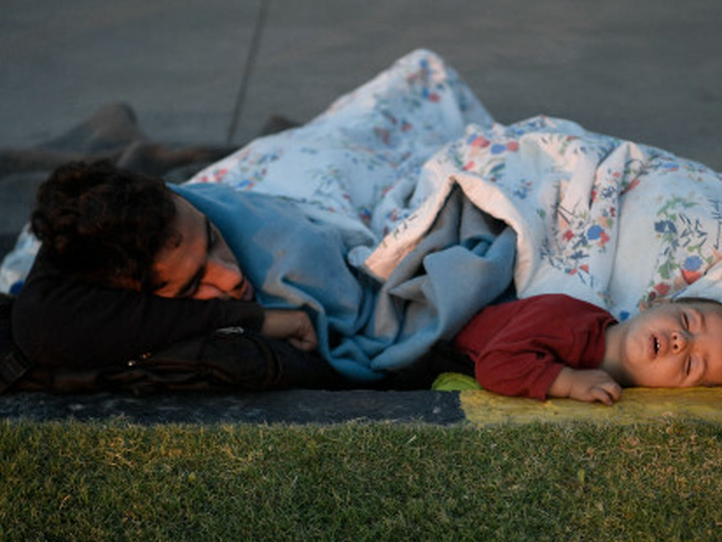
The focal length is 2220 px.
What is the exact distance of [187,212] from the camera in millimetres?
5272

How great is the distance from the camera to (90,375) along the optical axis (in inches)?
195

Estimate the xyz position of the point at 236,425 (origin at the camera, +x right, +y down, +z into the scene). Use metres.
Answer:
(-0.26, 0.32, 4.57)

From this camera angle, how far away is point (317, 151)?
6987 mm

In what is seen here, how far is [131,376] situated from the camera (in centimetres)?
496

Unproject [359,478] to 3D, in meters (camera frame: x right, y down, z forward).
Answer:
(0.00, 0.39, 4.19)

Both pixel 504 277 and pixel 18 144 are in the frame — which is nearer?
pixel 504 277

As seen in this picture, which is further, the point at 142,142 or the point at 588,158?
the point at 142,142

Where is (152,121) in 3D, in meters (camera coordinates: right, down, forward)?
(-0.95, -0.68, 10.17)

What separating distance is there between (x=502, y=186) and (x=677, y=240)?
54 centimetres

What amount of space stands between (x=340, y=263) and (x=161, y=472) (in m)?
1.60

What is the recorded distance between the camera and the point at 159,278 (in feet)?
16.9

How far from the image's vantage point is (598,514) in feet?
12.9

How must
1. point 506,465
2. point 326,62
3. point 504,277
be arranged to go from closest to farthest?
point 506,465
point 504,277
point 326,62

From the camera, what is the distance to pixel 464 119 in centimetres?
820

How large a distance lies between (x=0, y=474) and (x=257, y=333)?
3.55ft

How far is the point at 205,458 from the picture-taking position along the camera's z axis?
4324 millimetres

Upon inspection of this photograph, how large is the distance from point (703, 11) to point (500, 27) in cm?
114

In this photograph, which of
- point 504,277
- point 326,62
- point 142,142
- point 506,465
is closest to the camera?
point 506,465

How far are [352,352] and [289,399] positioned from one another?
1.99 feet

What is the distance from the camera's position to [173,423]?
460 centimetres

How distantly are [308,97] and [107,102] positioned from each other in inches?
37.8

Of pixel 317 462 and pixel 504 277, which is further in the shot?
pixel 504 277
